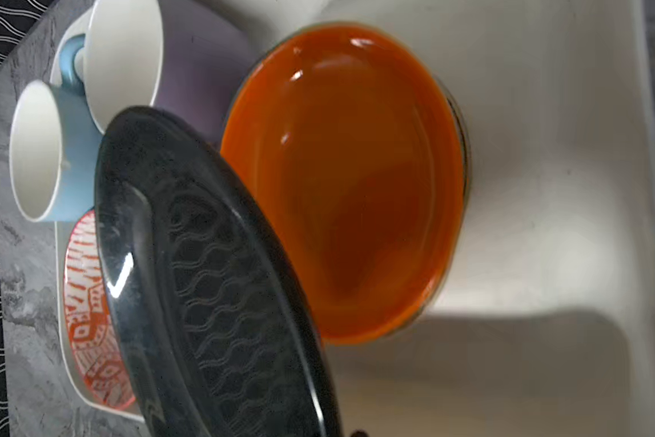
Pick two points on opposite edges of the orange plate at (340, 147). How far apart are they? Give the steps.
Physical span: about 13.9 cm
Edges: (287, 40), (428, 298)
Span in the image = sqrt((428 - 287)^2 + (298 - 40)^2) = 294 px
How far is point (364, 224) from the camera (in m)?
0.206
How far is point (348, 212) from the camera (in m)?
0.210
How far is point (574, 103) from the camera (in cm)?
16.9
